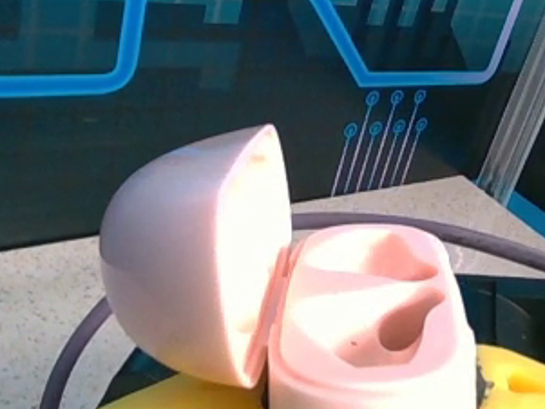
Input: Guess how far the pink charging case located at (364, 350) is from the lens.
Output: about 7.6 cm
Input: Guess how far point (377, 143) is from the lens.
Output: about 81.3 cm
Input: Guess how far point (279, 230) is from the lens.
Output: about 8.9 cm
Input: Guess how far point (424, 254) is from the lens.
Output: about 8.8 cm
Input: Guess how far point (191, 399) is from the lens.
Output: about 7.8 cm
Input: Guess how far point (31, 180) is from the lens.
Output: about 60.8 cm
